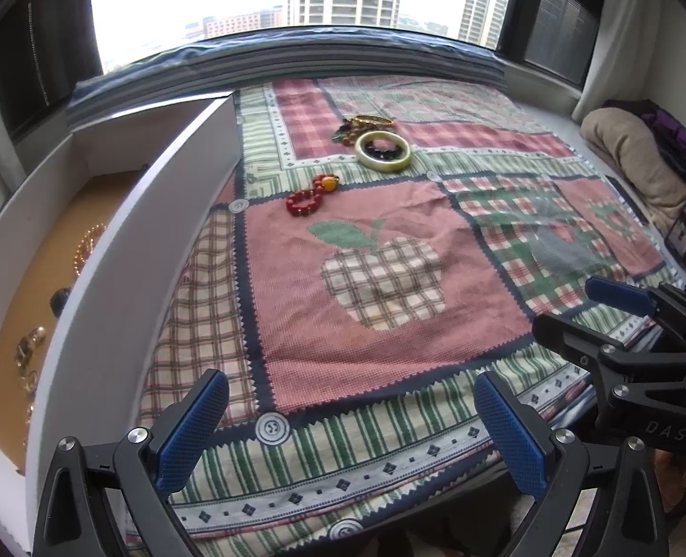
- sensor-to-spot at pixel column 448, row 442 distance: 17.5 cm
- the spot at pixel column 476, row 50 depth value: 61.7 cm
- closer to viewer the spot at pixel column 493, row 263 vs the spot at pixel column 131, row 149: the spot at pixel column 493, row 263
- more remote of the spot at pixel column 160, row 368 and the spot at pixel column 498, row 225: the spot at pixel column 498, row 225
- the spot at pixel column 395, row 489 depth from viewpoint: 15.8 cm
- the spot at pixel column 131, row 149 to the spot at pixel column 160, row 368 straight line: 34.6 cm
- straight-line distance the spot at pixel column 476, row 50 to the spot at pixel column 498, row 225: 72.8 cm
